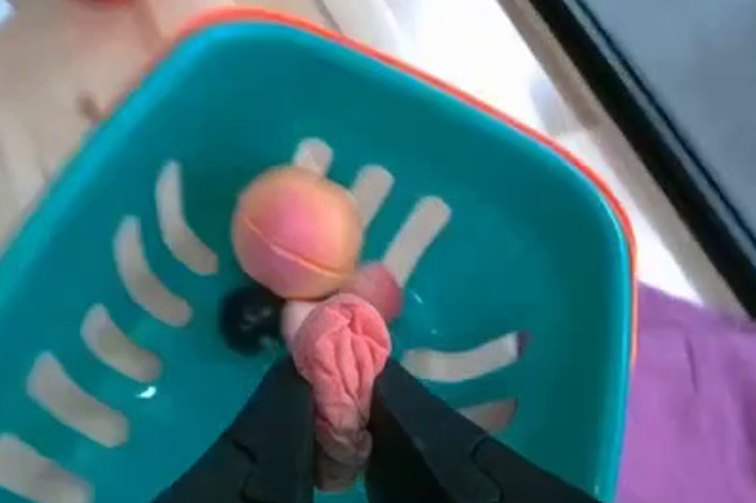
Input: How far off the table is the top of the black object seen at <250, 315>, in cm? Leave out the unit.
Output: 2.1
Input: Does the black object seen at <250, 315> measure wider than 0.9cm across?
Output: yep
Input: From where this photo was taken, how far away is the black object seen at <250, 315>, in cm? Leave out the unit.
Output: 24.3
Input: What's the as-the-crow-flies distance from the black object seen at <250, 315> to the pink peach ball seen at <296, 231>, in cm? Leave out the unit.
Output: 3.8
